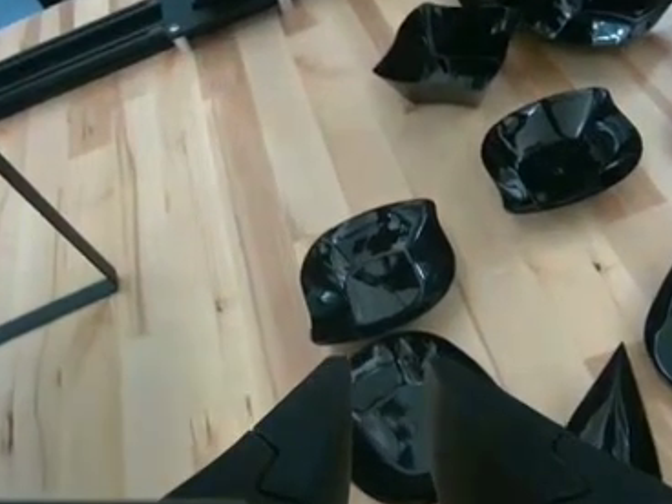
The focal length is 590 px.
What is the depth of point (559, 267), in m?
0.34
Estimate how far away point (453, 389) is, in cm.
9.0
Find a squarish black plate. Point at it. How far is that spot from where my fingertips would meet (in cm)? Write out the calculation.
Where the fingertips would meet: pixel (391, 387), depth ≈ 11.0 cm
Squarish black plate: pixel (561, 148), depth ≈ 36.2 cm
Ahead = object depth − fingertip depth = 36.2 − 11.0 = 25.2 cm
Right of the fingertips ≈ 12.8 cm
Down from the fingertips ≈ -10.2 cm
Total distance = √(ahead² + right² + down²) = √(25.2² + 12.8² + (-10.2)²) = 30.0 cm
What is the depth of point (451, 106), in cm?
43.5
